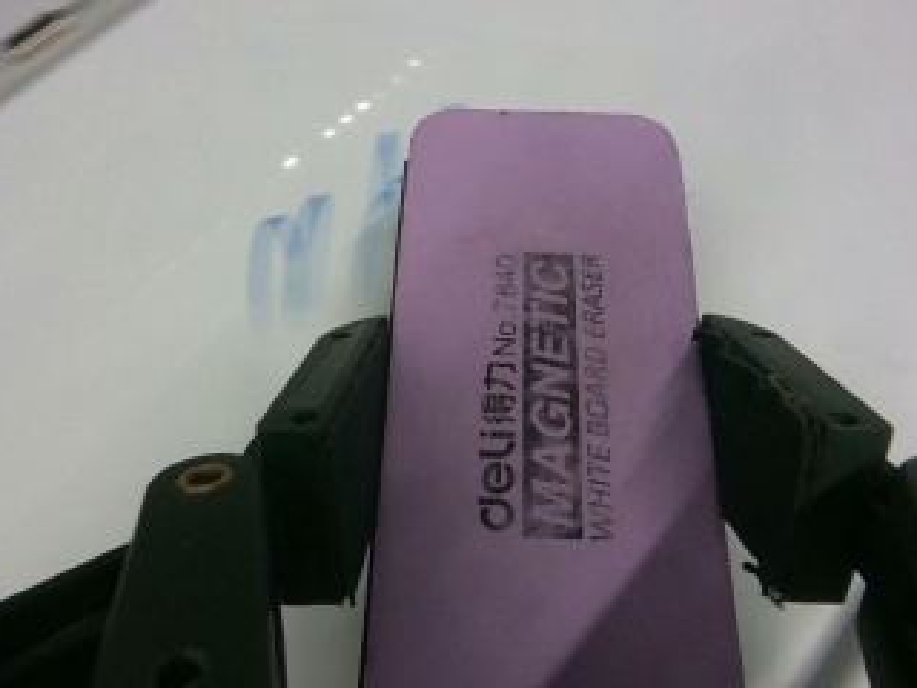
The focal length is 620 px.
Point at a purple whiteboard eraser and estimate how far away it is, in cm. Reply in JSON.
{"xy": [548, 566], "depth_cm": 7.7}
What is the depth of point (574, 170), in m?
0.100
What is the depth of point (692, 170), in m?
0.149
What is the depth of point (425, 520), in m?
0.079
